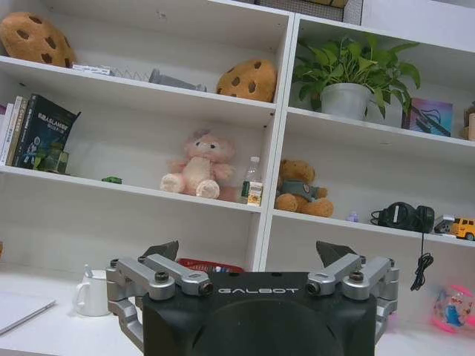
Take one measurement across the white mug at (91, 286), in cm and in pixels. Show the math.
Real size ≈ 11.4 cm
Endpoints: (91, 269), (91, 316)
Apparent size = 316 - 269 = 47 px
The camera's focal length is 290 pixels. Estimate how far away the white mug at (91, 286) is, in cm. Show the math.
Depth = focal length × real size / apparent size = 290 × 11.4 / 47 = 70.3 cm
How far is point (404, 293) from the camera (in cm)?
117.4
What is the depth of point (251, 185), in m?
0.973
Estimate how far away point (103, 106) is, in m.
1.171
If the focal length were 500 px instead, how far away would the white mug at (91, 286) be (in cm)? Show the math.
Depth = focal length × real size / apparent size = 500 × 11.4 / 47 = 121.3 cm
